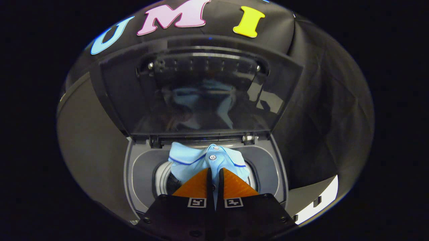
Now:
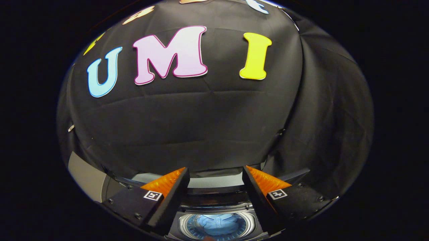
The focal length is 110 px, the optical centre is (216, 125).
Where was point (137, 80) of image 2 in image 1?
[139, 32]
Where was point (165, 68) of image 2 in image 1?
[169, 22]
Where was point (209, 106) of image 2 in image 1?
hidden
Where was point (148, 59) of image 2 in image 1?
[155, 18]
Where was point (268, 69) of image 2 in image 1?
[260, 32]
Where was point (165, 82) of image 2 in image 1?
[165, 31]
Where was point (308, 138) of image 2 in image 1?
[295, 96]
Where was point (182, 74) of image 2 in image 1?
[182, 25]
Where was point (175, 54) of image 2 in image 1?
[180, 13]
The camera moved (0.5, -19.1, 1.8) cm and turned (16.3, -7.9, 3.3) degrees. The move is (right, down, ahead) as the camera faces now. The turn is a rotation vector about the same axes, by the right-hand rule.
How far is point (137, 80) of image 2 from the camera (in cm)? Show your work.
In image 1: (139, 32)
Lens distortion: too large to triangulate
Estimated depth ≈ 39.0 cm
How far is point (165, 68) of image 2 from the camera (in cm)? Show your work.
In image 1: (169, 22)
Lens distortion: too large to triangulate
Estimated depth ≈ 39.7 cm
